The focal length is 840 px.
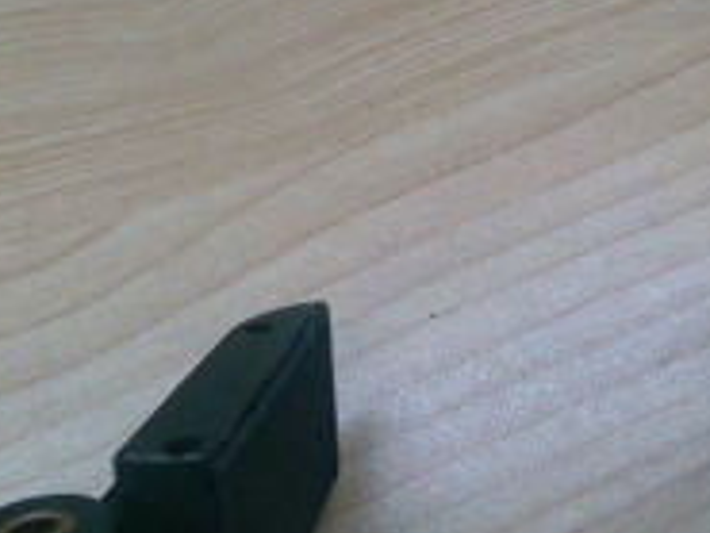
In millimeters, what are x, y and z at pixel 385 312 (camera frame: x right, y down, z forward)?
(5, 7, 123)

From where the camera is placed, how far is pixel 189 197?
139 millimetres

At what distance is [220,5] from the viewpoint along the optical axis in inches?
6.36

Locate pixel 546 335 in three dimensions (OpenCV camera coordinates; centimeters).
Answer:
(2.8, 1.0, 11.7)

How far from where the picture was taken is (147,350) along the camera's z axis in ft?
0.41

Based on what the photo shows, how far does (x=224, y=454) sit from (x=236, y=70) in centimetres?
9.8

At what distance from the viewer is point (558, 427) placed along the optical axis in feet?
0.36

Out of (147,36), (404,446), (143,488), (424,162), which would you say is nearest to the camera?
(143,488)

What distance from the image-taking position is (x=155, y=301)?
130 mm

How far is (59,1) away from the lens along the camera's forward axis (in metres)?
0.17

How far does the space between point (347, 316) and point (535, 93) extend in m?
0.05

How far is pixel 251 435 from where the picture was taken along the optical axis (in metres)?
0.07

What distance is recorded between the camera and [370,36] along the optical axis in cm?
15.3

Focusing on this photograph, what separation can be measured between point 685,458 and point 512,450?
23 millimetres

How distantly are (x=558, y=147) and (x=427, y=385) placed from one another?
4.6 cm

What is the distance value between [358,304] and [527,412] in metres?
0.03

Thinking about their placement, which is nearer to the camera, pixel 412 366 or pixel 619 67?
pixel 412 366

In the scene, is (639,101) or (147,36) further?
(147,36)

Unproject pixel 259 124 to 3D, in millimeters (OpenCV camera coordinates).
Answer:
(-15, -23, 145)

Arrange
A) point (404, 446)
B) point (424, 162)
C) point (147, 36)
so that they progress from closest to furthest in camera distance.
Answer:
point (404, 446) < point (424, 162) < point (147, 36)

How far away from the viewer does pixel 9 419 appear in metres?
0.12

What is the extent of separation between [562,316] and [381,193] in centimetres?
3.5

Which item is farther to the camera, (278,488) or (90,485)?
(90,485)
